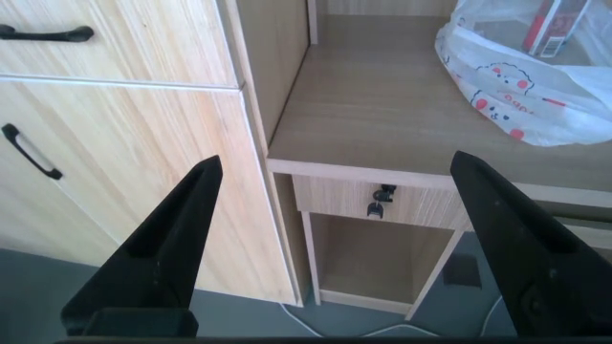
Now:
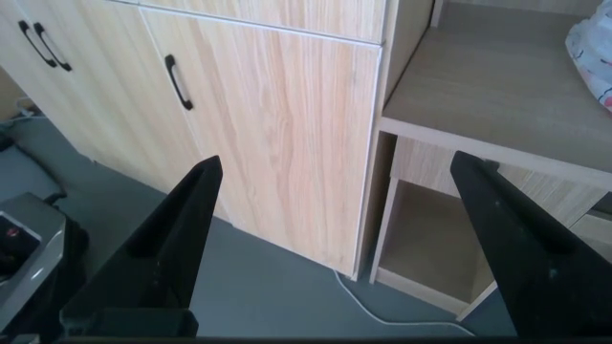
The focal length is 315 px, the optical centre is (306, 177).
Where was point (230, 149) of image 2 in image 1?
[124, 210]
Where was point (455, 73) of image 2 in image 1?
[339, 93]
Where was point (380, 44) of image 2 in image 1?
[238, 88]
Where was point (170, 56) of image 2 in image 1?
[10, 126]
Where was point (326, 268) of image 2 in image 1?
[270, 303]
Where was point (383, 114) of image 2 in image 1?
[269, 155]
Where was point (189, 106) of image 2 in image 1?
[57, 175]
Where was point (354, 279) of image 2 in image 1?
[300, 305]
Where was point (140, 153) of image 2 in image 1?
[25, 227]
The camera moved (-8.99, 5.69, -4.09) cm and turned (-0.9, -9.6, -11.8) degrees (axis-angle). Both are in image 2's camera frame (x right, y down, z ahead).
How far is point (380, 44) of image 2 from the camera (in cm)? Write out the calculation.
Same point in image 1: (238, 88)
Lens distortion: small
With the camera's turn undone = (238, 88) rotated by (0.9, 9.6, 11.8) degrees = (311, 78)
Disparity in x = 311 - 380 = -69 px
Pixels from centre = 311 - 306 = 5 px
Depth = (focal length · move right - pixels from centre · move ahead) / disparity = (315 · (-8.99) - 5 · (-4.09)) / (-69) = (-2831.85 - (-20.45)) / (-69) = -2811.4 / (-69) = 40.7 cm
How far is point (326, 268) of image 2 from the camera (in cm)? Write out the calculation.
Same point in image 1: (270, 303)
Lens distortion: small
With the camera's turn undone = (270, 303) rotated by (0.9, 9.6, 11.8) degrees = (299, 291)
Disparity in x = 299 - 326 = -27 px
Pixels from centre = 299 - 306 = -7 px
Depth = (focal length · move right - pixels from centre · move ahead) / disparity = (315 · (-8.99) - (-7) · (-4.09)) / (-27) = (-2831.85 - 28.63) / (-27) = -2860.48 / (-27) = 105.9 cm
